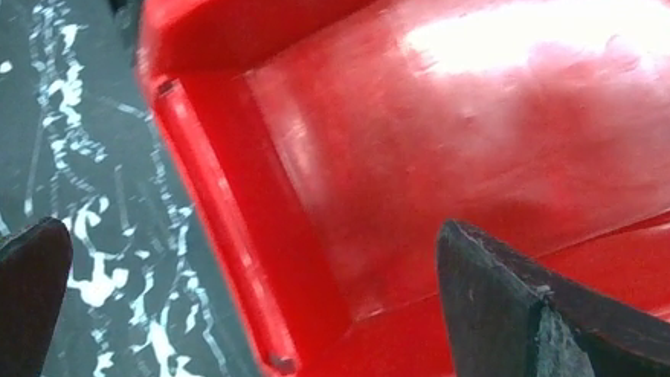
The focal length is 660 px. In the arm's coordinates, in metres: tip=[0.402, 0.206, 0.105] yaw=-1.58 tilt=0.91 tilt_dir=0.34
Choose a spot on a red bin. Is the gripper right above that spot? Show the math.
Red bin: pixel (550, 90)
Going straight down, the gripper lands at: (354, 199)
Gap right in the picture: about 0.062 m
Gap up in the picture: about 0.037 m
Picture right, in the arm's axes = (cos(yaw), sin(yaw)) = (cos(-1.58), sin(-1.58)) = (-0.009, -1.000)
Picture up, in the arm's axes = (-sin(yaw), cos(yaw)) = (1.000, -0.009)
Move = gap right * picture right + gap up * picture up = 0.062 * (-0.009, -1.000) + 0.037 * (1.000, -0.009) = (0.036, -0.062) m
Target = tip + move = (0.402, 0.206) + (0.036, -0.062) = (0.438, 0.144) m
Distance to move = sqrt(0.036^2 + (-0.062)^2) = 0.072 m
Lined up (within 0.02 m)? 0.072 >= 0.02, so no
